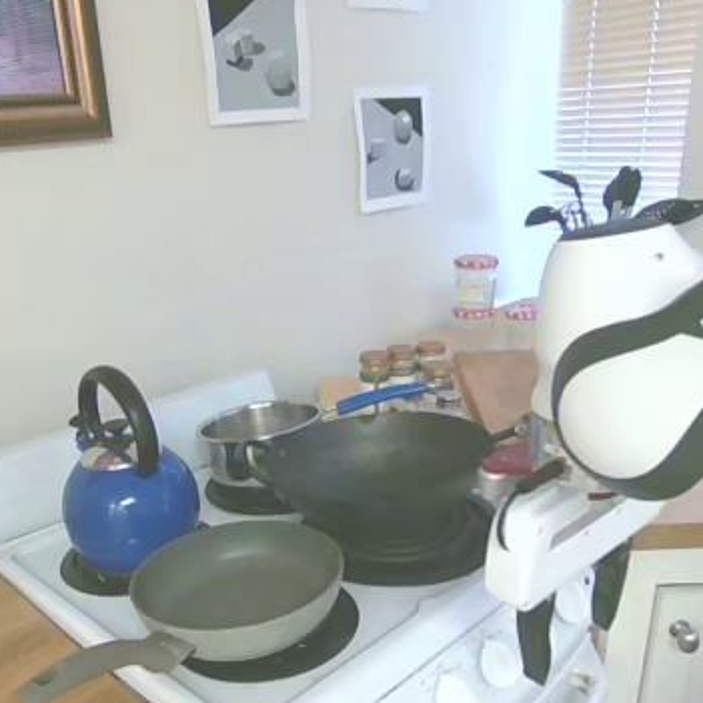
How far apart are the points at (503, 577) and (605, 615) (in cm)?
17.4
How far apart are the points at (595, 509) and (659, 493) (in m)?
0.166
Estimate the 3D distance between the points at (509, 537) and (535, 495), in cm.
3.5
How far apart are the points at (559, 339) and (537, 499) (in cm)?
11.2
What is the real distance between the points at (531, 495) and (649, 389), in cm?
16.5
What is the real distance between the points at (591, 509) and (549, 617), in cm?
9.0
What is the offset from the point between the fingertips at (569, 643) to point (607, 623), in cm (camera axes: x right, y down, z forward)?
3.7, -1.4, 1.2
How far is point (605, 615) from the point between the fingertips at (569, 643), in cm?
4.3
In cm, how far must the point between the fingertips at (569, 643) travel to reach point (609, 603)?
4.9
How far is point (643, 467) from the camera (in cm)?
41.3
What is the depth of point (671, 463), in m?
0.404
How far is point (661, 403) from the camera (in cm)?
39.6
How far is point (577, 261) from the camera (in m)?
0.505
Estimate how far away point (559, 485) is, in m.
0.565
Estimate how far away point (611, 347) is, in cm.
41.4
